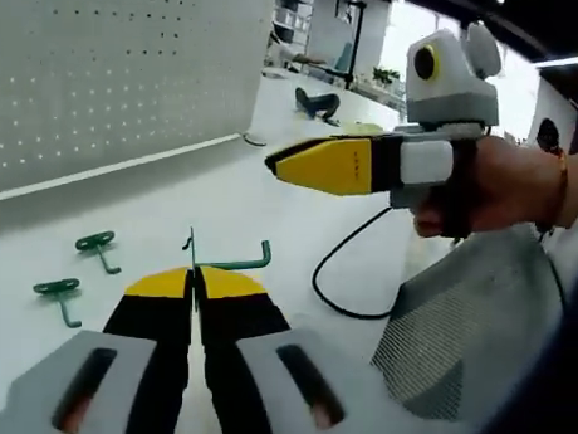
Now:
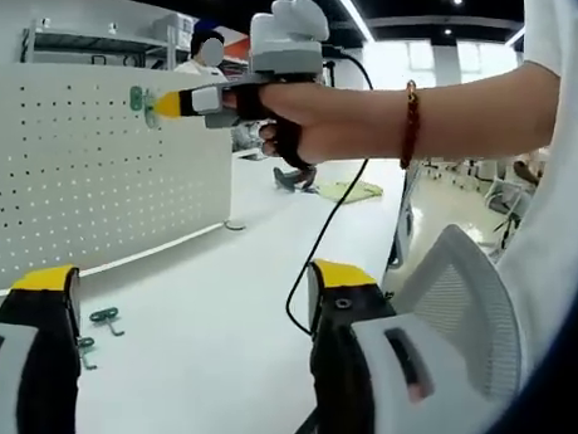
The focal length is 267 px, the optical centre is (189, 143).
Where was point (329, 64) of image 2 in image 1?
[360, 5]
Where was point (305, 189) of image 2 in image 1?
[325, 119]
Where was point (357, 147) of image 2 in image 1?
moved
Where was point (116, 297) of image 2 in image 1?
[108, 214]
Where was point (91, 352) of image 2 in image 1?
[75, 298]
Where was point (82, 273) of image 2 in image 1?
[71, 180]
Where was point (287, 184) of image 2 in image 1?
[309, 109]
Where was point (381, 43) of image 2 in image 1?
[411, 6]
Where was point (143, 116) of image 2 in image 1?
out of view
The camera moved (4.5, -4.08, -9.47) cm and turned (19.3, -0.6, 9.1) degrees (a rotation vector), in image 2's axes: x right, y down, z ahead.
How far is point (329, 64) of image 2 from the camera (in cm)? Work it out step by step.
Match in image 1: (360, 5)
Lens distortion: too large to triangulate
Depth ≈ 196.4 cm
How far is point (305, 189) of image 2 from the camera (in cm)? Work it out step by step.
Match in image 1: (325, 119)
Lens distortion: too large to triangulate
Depth ≈ 93.1 cm
